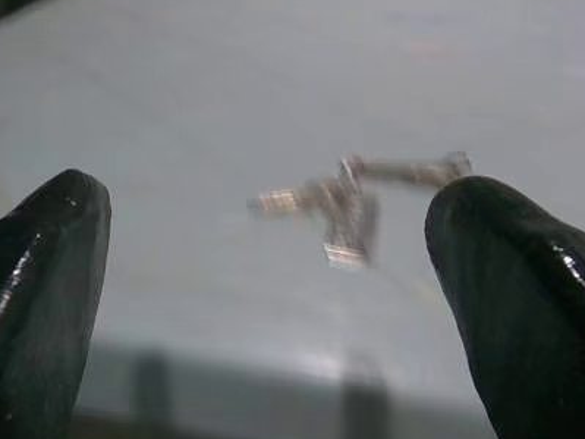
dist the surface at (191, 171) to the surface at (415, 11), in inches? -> 19.7 in
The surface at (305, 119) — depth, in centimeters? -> 36.2 cm
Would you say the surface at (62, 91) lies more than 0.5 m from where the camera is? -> no
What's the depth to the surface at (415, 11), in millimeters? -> 698 mm
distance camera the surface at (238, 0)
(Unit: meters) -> 0.678 m
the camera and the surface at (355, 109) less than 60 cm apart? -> yes
